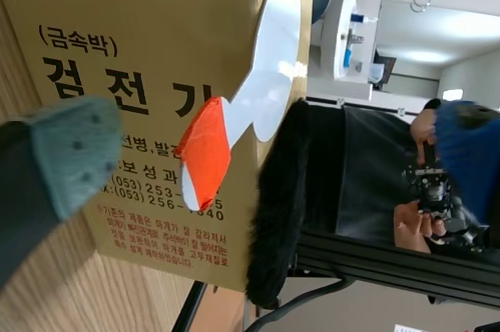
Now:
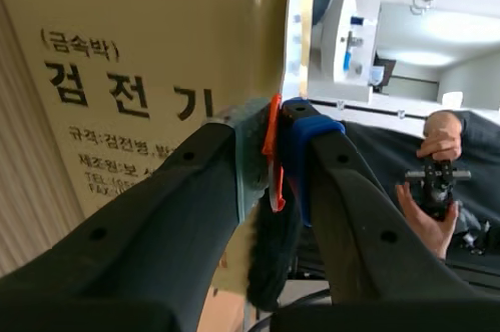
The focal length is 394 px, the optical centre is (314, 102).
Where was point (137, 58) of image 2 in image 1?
[136, 54]
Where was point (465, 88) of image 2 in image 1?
[465, 85]
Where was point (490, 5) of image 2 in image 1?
[491, 2]
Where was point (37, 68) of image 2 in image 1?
[35, 64]
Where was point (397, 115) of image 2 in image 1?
[397, 113]
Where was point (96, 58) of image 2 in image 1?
[95, 54]
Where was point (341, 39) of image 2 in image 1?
[341, 36]
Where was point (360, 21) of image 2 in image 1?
[360, 18]
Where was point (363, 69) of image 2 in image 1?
[363, 67]
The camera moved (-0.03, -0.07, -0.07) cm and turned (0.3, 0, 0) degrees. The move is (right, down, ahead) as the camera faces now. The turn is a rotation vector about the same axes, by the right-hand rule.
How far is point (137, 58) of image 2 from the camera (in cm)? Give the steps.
Match in image 1: (136, 54)
Lens distortion: small
Corrected for the turn = (136, 54) rotated by (-0.3, 0, 0) degrees = (136, 56)
Disparity in y = 56 − 58 = -2 px, too small to triangulate
Depth by eye ≈ 14.4 cm
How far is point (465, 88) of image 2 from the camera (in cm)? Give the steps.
Match in image 1: (465, 85)
Lens distortion: small
Corrected for the turn = (465, 85) rotated by (-0.3, 0, 0) degrees = (465, 87)
Disparity in y = 87 − 88 = -1 px, too small to triangulate
Depth by eye ≈ 291.9 cm
